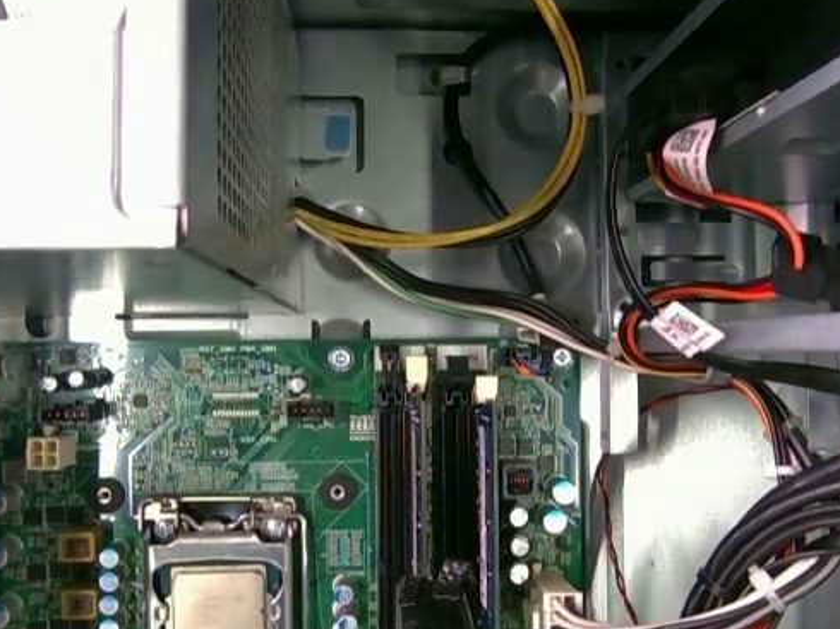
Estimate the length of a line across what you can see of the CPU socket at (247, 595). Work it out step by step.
Actual span ≈ 4.9 cm
Opposite edges: (146, 600), (302, 593)
Apparent span = √((302 − 146)² + (600 − 593)²) = 156 px
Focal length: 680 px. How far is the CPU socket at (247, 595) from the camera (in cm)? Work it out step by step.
Depth = focal length × actual span ÷ apparent span = 680 × 4.9 ÷ 156 = 21.4 cm
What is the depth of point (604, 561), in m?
0.234
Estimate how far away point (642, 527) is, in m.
0.241
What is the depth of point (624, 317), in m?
0.200
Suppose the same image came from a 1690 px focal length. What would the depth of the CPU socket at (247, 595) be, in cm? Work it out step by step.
Depth = focal length × actual span ÷ apparent span = 1690 × 4.9 ÷ 156 = 53.1 cm
